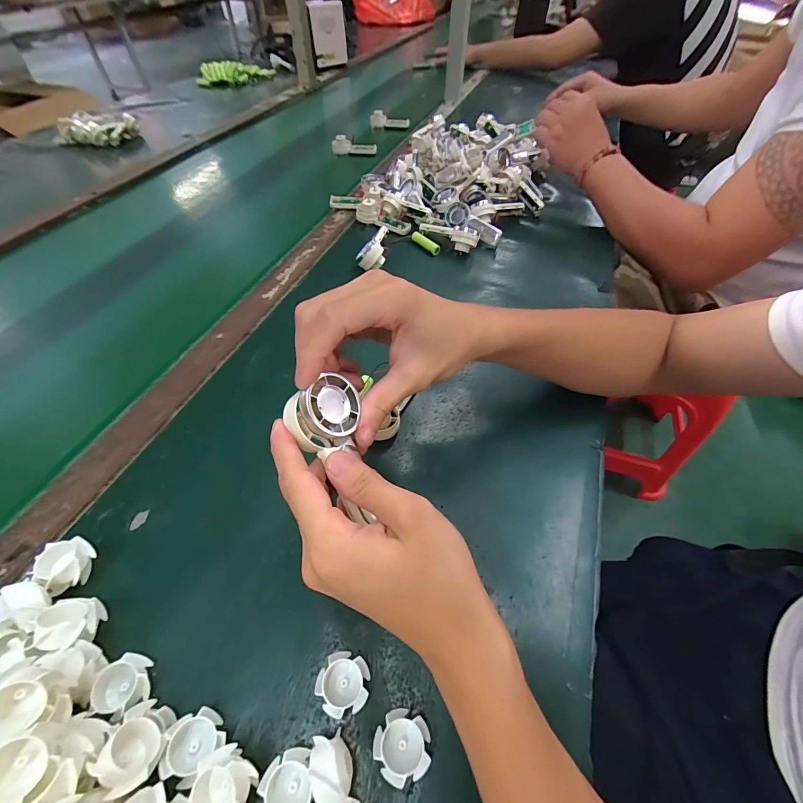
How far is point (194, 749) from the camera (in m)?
0.21
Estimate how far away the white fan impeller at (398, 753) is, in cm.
22.1
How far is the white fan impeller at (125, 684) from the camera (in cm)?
23.1
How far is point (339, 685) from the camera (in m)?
0.23
